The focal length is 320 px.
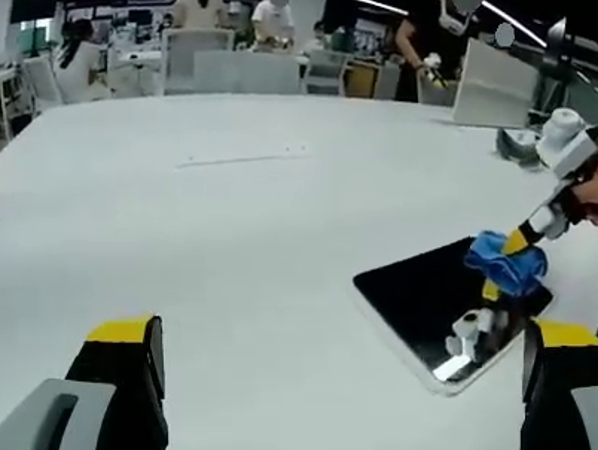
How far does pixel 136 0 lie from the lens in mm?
3909

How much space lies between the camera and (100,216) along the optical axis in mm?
375

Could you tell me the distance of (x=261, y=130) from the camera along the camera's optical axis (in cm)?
75.8

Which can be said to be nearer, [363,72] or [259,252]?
[259,252]

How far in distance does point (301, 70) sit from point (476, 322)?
327.8cm

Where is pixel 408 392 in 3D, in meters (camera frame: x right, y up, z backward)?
(0.082, -0.137, -0.217)

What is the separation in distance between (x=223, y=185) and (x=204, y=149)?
170mm

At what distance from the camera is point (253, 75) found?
3.767 feet

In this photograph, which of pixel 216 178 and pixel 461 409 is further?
pixel 216 178

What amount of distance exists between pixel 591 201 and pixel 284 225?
0.383m

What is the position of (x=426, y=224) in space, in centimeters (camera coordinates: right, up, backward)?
(18.9, -0.1, -44.6)

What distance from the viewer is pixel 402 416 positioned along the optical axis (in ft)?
0.650

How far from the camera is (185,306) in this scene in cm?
27.7

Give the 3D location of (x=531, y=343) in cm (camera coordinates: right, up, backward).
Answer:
(7.9, -4.4, -8.3)

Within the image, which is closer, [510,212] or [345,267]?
[345,267]

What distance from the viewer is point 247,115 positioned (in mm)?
872

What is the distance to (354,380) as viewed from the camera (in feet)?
0.747

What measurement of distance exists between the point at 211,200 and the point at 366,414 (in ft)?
1.142

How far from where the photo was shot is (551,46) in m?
1.295

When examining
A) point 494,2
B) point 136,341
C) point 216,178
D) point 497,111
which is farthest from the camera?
point 494,2

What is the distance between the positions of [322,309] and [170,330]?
142 mm

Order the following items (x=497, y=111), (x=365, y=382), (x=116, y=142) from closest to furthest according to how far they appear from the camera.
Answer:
1. (x=365, y=382)
2. (x=116, y=142)
3. (x=497, y=111)

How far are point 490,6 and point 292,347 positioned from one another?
18.861ft
